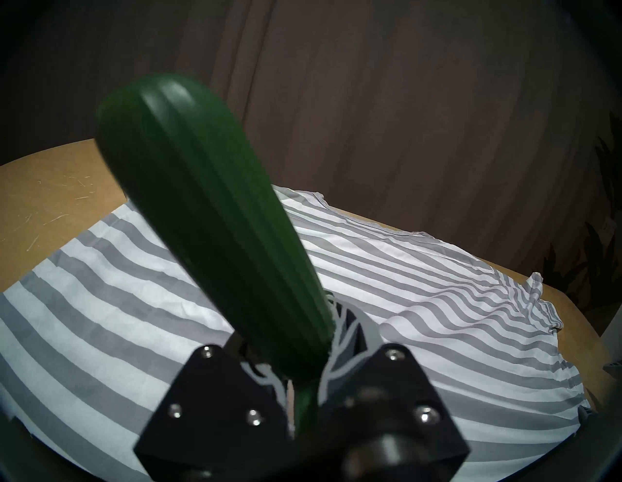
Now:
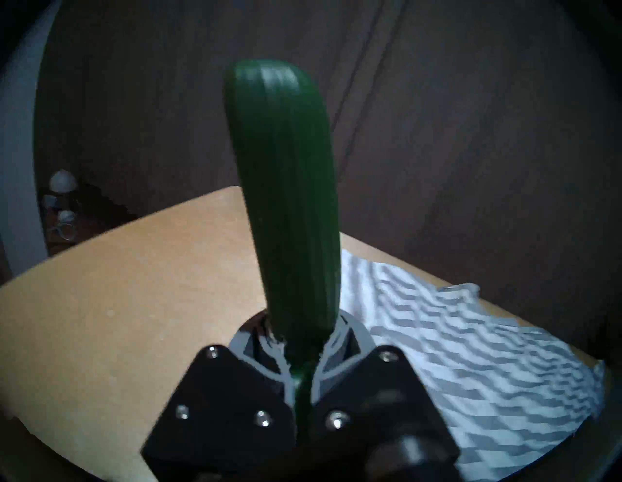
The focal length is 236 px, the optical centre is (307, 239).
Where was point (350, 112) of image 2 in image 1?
[245, 70]
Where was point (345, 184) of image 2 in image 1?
[253, 143]
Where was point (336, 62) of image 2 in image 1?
[225, 26]
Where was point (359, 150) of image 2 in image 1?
[260, 107]
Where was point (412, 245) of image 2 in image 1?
[329, 197]
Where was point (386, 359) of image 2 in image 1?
on the gripper
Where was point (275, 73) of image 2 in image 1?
moved
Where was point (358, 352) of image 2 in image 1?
on the gripper
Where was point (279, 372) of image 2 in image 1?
on the gripper
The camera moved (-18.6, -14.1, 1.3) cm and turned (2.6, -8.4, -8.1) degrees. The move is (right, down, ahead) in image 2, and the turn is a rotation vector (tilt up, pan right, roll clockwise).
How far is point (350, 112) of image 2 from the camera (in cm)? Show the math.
Same point in image 1: (245, 70)
Lens distortion: too large to triangulate
Depth by eye ≈ 86.6 cm
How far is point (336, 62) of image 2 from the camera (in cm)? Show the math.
Same point in image 1: (225, 26)
Lens distortion: too large to triangulate
Depth by eye ≈ 80.5 cm
